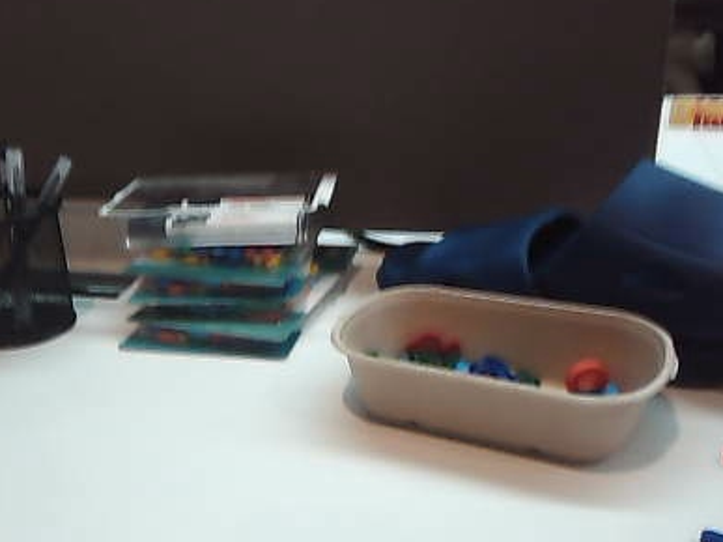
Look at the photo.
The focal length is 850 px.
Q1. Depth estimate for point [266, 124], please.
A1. 29.4 inches.

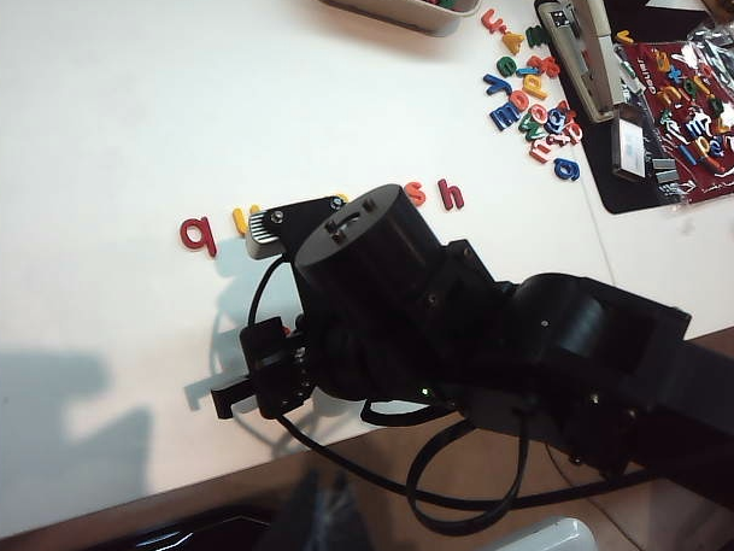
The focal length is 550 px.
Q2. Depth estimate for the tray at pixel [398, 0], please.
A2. 20.8 inches.

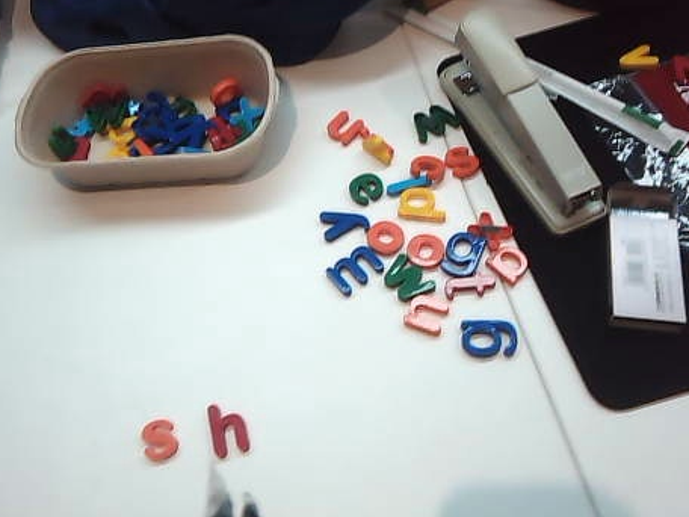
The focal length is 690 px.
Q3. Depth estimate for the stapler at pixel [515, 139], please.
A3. 18.7 inches.

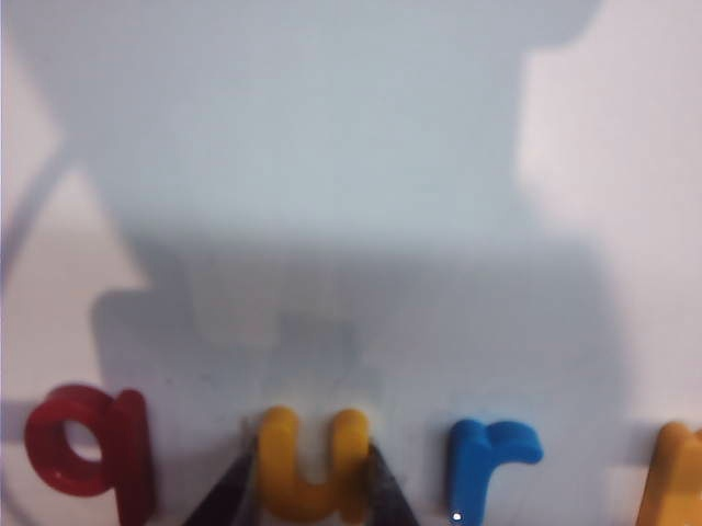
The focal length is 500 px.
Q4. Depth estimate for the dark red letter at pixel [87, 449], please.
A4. 4.1 inches.

